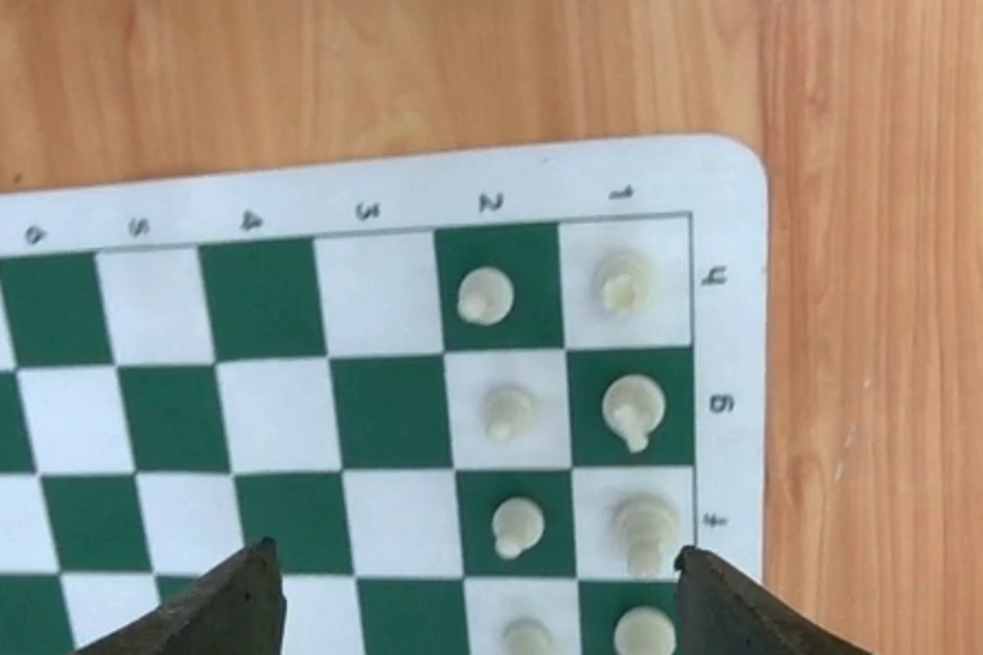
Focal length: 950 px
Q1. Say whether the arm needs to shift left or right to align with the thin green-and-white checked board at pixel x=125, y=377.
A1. Going by the photo, left.

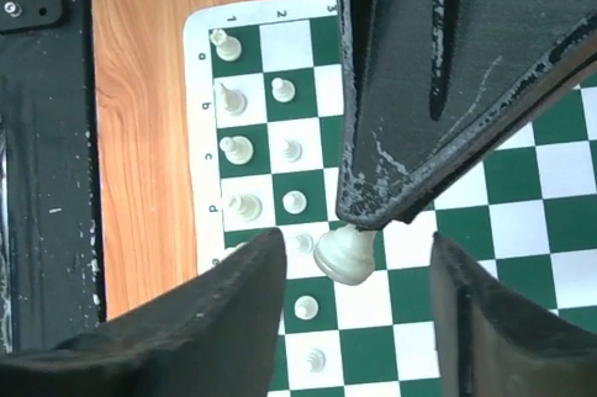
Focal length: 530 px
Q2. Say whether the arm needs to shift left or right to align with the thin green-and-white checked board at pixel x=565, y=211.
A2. Going by the photo, right.

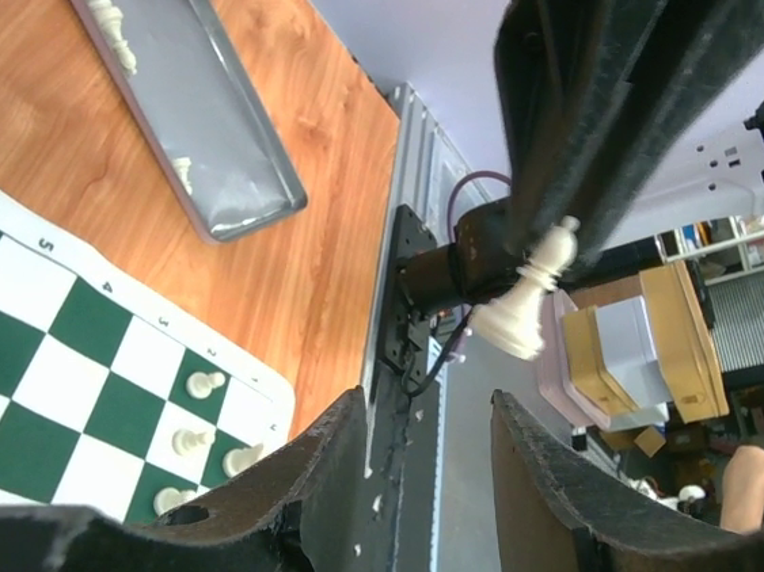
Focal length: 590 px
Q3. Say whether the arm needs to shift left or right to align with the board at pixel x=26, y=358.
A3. Going by the photo, left.

